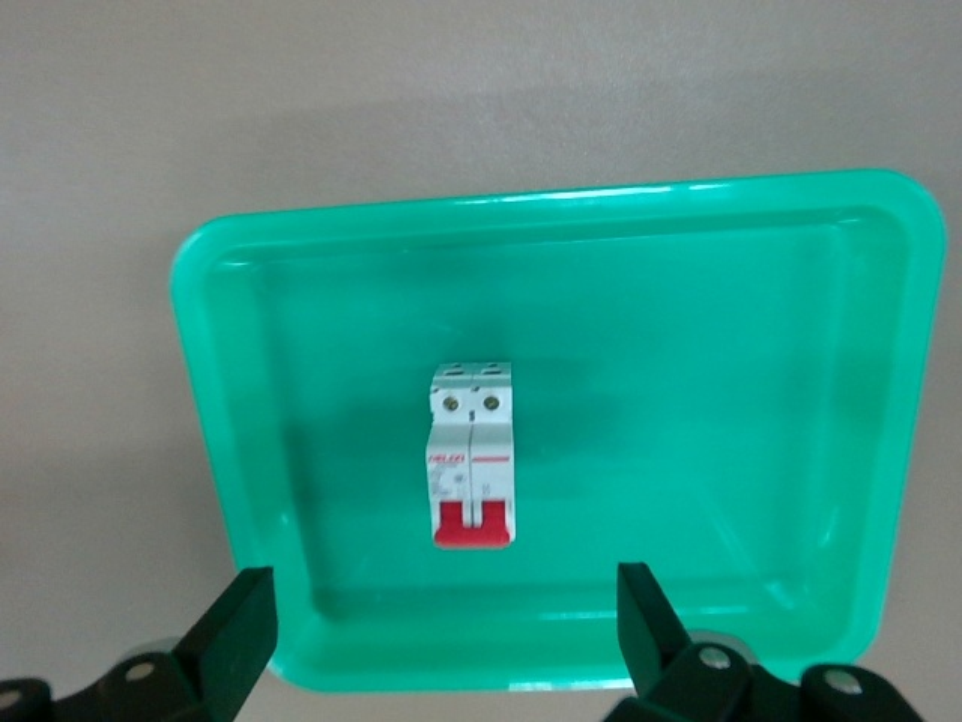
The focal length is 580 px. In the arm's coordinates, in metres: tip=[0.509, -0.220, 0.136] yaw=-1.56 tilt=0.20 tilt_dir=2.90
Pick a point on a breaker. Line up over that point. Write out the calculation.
Breaker: pixel (472, 429)
Going straight down, the gripper lands at: (464, 457)
Offset right in the picture: about 0.002 m
Offset up in the picture: about 0.006 m
Picture right, in the arm's axes = (cos(yaw), sin(yaw)) = (cos(-1.56), sin(-1.56)) = (0.011, -1.000)
Picture up, in the arm's axes = (-sin(yaw), cos(yaw)) = (1.000, 0.011)
Move = offset right * picture right + offset up * picture up = 0.002 * (0.011, -1.000) + 0.006 * (1.000, 0.011) = (0.006, -0.002) m
New position = tip + move = (0.509, -0.220) + (0.006, -0.002) = (0.515, -0.222) m
Length of the move = sqrt(0.006^2 + (-0.002)^2) = 0.006 m
Lined up before the move (within 0.02 m)? 0.006 < 0.02, so yes
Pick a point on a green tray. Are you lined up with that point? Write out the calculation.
Green tray: pixel (713, 339)
Going straight down, the gripper lands at: (464, 457)
Offset right in the picture: about 0.115 m
Offset up in the picture: about 0.033 m
Picture right, in the arm's axes = (cos(yaw), sin(yaw)) = (cos(-1.56), sin(-1.56)) = (0.011, -1.000)
Picture up, in the arm's axes = (-sin(yaw), cos(yaw)) = (1.000, 0.011)
Move = offset right * picture right + offset up * picture up = 0.115 * (0.011, -1.000) + 0.033 * (1.000, 0.011) = (0.034, -0.115) m
New position = tip + move = (0.509, -0.220) + (0.034, -0.115) = (0.543, -0.335) m
Length of the move = sqrt(0.034^2 + (-0.115)^2) = 0.120 m
Lined up (within 0.02 m)? 0.120 >= 0.02, so no
